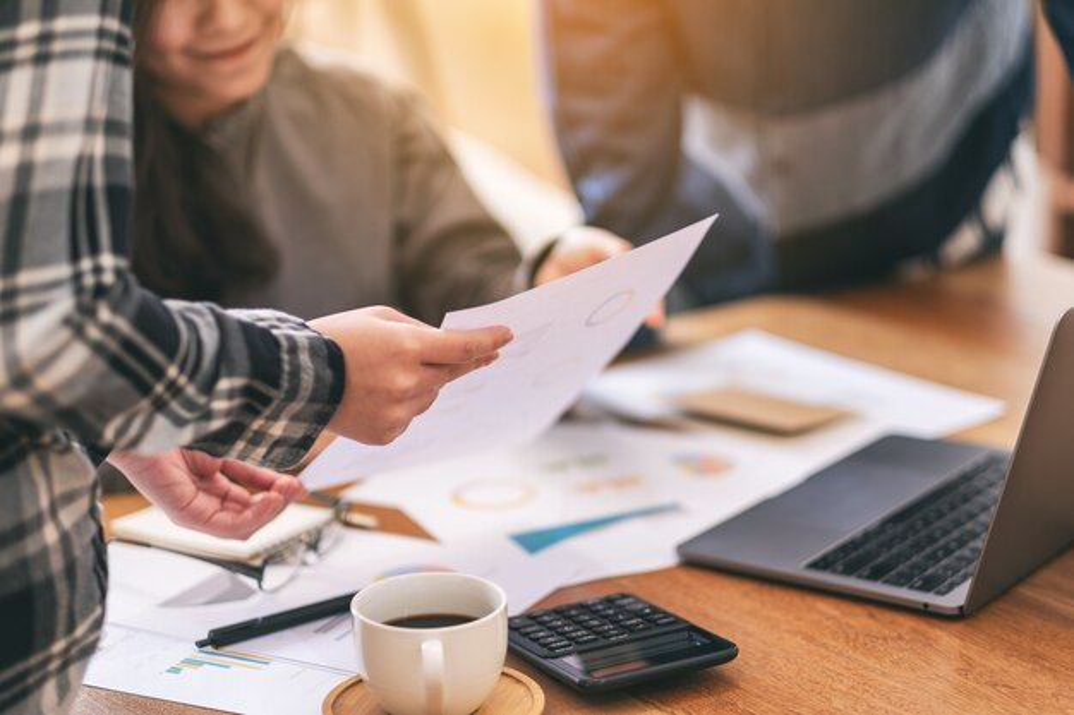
Operator: What's the spatial distance between the paper with graph at column 580, row 482 and the calculator at column 613, row 643? (Unit: feet) Return JSON.
Robot: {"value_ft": 1.0}
Operator: distance the point at column 215, row 88 and the notebook at column 217, row 546
(Unit: feet) Return JSON.
Robot: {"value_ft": 1.5}
Operator: Given the point at column 30, row 256 and the calculator, return the one farther from the camera. Return JSON.
Robot: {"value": "calculator"}
